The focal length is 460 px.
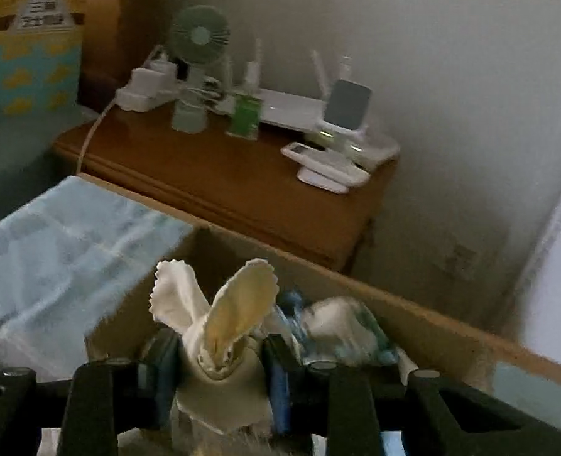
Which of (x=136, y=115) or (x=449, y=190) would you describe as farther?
(x=449, y=190)

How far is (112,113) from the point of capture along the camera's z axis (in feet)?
2.533

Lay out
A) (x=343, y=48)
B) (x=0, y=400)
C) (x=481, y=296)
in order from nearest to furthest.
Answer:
(x=0, y=400) < (x=343, y=48) < (x=481, y=296)

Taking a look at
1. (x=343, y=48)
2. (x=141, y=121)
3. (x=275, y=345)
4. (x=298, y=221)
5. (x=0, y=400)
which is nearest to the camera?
(x=0, y=400)

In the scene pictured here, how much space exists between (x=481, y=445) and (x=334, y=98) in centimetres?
66.7

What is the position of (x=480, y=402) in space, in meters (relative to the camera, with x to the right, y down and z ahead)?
(0.039, 0.033, 0.080)

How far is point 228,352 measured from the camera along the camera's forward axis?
0.397ft

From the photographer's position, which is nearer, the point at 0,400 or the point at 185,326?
the point at 0,400

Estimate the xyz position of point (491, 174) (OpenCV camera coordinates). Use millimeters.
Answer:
(412, -104, 843)

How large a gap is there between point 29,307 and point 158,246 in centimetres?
13.3

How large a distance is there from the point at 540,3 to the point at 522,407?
67.8cm

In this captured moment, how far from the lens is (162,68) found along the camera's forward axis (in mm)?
795

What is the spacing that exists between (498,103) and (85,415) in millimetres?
871

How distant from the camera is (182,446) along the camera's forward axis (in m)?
0.247

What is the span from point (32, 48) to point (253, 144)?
1.402 feet

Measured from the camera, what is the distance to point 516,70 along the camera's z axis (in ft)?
2.414

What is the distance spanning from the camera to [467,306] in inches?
38.68

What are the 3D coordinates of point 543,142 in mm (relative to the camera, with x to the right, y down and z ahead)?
(496, -159, 771)

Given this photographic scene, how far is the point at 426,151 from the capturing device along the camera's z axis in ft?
2.863

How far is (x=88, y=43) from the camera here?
0.778m

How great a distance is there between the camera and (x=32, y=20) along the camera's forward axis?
26.28 inches

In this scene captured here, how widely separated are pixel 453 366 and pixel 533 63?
0.659 meters

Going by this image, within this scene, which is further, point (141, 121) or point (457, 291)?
point (457, 291)
